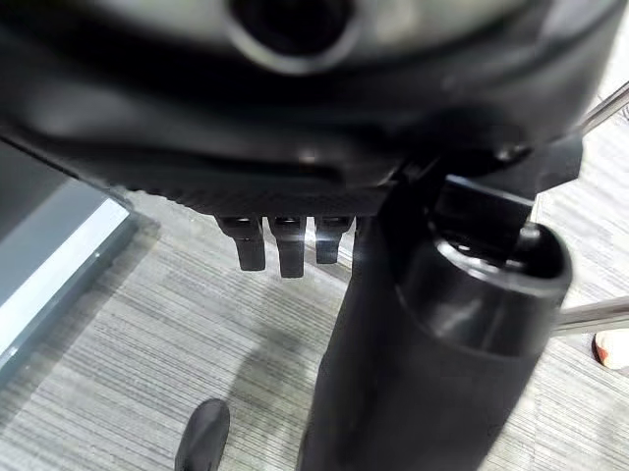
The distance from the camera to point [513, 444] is 59.1 centimetres.
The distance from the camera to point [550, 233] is 7.1 centimetres.
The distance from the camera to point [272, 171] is 6.7 centimetres.
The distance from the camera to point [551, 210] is 81.2 centimetres.
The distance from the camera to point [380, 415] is 7.3 centimetres.
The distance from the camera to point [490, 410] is 6.6 centimetres.
